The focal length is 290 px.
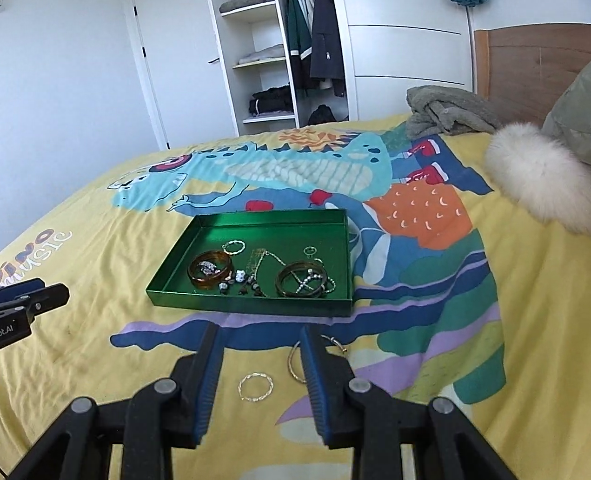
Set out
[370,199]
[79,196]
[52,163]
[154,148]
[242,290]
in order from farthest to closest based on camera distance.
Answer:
[154,148] → [52,163] → [79,196] → [370,199] → [242,290]

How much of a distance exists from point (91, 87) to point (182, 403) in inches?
101.10

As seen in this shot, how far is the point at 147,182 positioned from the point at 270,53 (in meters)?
1.23

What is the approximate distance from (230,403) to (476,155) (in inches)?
27.28

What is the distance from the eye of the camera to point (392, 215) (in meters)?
0.52

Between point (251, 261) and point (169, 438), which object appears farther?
point (251, 261)

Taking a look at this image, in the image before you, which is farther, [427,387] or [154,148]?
[154,148]

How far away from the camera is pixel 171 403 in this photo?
2.49 inches

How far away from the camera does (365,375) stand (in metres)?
0.28

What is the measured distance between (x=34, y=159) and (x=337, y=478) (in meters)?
2.22

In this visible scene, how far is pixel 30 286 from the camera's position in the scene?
17.1 cm

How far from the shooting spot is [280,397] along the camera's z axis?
0.27m

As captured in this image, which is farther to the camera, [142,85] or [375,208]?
[142,85]

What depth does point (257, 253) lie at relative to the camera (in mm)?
486

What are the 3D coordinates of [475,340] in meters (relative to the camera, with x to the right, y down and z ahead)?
(0.193, 0.100, 0.242)

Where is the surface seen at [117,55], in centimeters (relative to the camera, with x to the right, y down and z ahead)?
(-151.8, -170.9, 178.7)

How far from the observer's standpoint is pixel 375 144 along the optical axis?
899mm

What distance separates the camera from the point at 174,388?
6.7cm

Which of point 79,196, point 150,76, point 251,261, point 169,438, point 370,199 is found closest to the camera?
point 169,438

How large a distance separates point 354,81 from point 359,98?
0.10 metres

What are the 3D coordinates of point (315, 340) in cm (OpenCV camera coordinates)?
(0.8, 3.7, 10.2)

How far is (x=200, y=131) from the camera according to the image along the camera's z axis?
2.35m

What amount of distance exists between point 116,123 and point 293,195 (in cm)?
222.8
